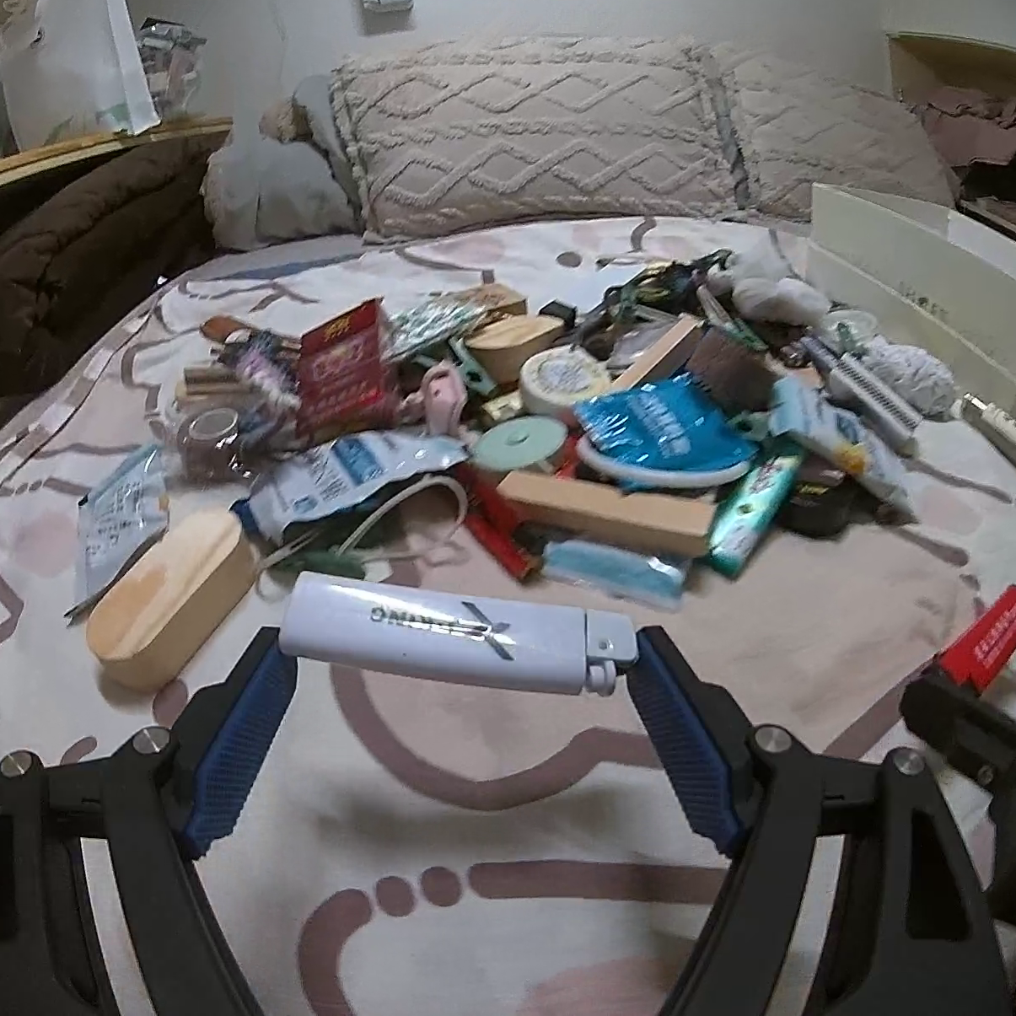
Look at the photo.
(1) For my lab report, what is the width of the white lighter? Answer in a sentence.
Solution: The white lighter measures 0.7 inches across.
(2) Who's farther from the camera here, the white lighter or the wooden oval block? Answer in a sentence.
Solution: Between the white lighter and the wooden oval block, the more distant from the lens is the wooden oval block.
